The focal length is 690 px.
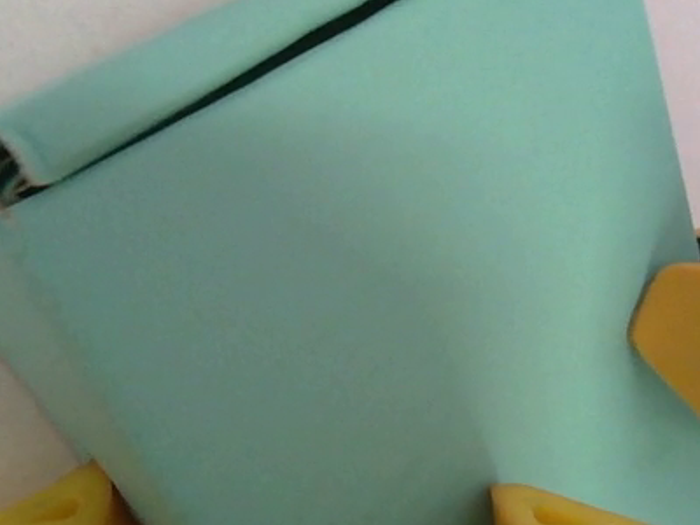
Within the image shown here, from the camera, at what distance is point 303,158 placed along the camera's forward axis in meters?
0.070

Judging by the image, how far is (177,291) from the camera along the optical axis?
62 millimetres

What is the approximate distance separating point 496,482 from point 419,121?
49 millimetres

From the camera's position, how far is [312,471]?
0.242ft

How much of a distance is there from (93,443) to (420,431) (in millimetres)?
38

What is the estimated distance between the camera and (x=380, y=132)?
2.99 inches

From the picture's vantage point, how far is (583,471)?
10.5cm

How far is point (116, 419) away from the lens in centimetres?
6.1

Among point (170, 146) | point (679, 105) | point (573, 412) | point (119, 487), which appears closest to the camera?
point (170, 146)

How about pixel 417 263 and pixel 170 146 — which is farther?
pixel 417 263

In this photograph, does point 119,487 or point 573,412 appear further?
point 573,412

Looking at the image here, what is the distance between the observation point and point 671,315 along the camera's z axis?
4.08 inches

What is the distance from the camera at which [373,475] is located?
7.9 cm

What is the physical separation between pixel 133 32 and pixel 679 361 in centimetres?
9.2

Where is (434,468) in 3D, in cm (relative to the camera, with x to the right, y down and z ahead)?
(1.0, 2.5, 8.5)

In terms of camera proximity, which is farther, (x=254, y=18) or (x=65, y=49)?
(x=65, y=49)

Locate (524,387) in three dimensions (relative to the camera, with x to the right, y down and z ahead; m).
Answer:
(0.024, 0.017, 0.095)

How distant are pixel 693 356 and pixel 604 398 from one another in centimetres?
1.4

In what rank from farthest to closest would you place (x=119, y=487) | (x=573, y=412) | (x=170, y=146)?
(x=573, y=412), (x=119, y=487), (x=170, y=146)

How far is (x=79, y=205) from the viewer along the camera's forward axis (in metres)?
0.055

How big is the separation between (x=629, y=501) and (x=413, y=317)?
0.060m

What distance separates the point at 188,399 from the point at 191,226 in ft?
0.054

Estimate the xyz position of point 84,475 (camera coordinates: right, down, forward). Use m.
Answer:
(-0.034, 0.027, 0.086)
